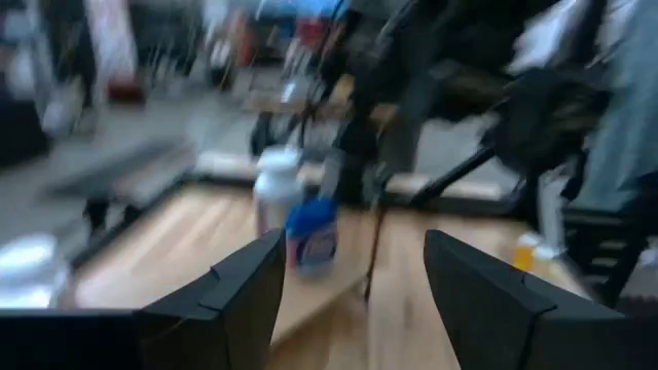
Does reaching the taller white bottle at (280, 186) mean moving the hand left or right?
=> Left, that's it.
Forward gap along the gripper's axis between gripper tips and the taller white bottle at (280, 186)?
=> Approx. 282 mm.
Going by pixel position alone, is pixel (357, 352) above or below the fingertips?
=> Pixel (357, 352) appears below the fingertips in the image.
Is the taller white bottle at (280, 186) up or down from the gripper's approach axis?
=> It's down.
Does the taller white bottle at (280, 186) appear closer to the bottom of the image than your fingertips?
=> No.
